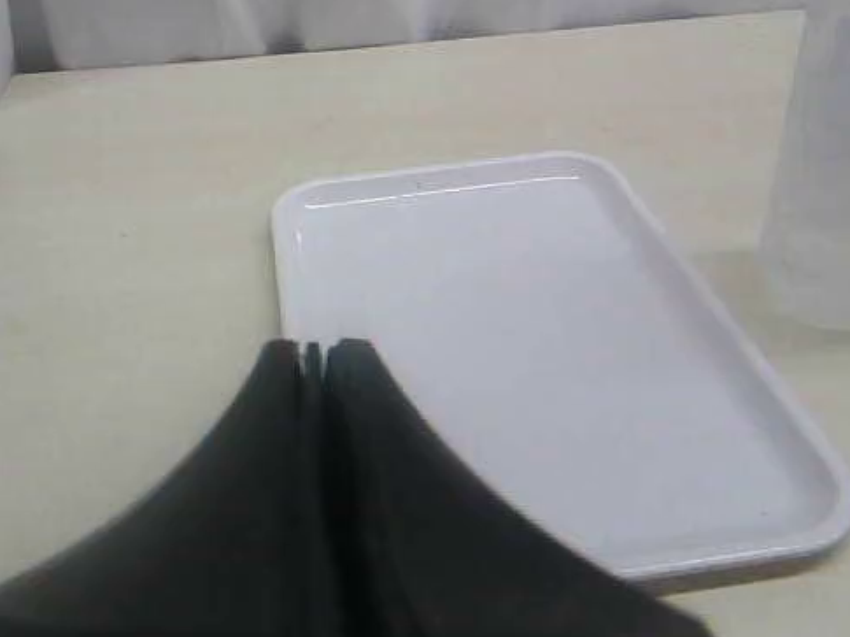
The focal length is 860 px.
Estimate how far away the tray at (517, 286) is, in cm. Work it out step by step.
Actual size ≈ 29.3 cm
Edges: (348, 177), (837, 540)
Size in the image = √((837 − 348)² + (540 − 177)²) = 609 px
Depth = focal length × actual size ÷ size in the image = 860 × 29.3 ÷ 609 = 41.4 cm
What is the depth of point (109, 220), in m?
0.500
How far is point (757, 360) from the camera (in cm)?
36.5
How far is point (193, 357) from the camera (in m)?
0.402
